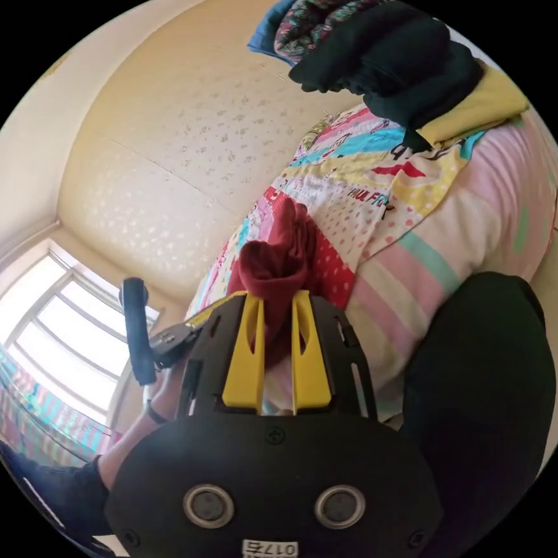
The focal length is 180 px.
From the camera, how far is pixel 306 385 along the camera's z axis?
0.061m

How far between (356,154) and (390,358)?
1.738ft

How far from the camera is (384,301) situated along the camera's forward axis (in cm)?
16.1

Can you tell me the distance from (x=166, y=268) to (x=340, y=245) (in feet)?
7.296

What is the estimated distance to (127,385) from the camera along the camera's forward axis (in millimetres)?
1058

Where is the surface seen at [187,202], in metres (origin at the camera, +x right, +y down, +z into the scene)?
(-0.914, -0.793, 1.605)

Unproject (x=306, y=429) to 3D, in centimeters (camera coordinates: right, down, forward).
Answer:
(0.9, 4.5, 4.2)

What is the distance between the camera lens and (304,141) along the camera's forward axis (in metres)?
1.223

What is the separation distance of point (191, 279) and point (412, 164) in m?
2.228

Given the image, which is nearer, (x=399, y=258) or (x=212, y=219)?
(x=399, y=258)

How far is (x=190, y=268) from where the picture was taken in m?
1.960

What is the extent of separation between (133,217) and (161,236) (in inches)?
17.23

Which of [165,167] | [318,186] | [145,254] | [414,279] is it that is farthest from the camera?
[145,254]

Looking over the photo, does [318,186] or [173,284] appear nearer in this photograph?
[318,186]

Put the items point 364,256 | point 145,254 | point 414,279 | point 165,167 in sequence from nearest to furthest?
point 414,279
point 364,256
point 165,167
point 145,254

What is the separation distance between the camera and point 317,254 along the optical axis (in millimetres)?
276

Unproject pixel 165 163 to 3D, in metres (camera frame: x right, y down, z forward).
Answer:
(-1.097, -1.174, 1.370)

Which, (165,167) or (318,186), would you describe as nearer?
(318,186)

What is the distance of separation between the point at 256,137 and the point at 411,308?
1.858 m

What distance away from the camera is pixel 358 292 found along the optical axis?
17.9cm

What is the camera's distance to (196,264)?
194.6 centimetres

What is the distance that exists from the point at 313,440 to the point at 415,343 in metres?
0.161

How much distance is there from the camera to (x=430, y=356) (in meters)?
0.123
